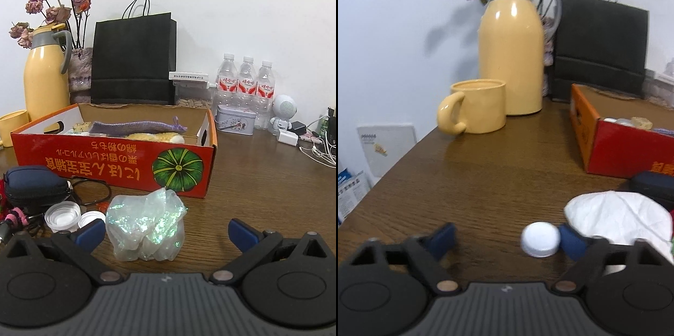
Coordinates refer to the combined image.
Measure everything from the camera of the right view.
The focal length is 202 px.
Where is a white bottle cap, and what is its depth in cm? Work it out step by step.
Location: (540, 243)
Edges: (540, 221), (540, 258)
Span in the image = 258 − 221 = 37 px
Actual span ≈ 2.8 cm
Distance = focal length × actual span / span in the image = 202 × 2.8 / 37 = 15.3 cm
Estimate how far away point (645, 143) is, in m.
0.193
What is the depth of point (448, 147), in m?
0.293
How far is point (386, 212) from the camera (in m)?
0.183
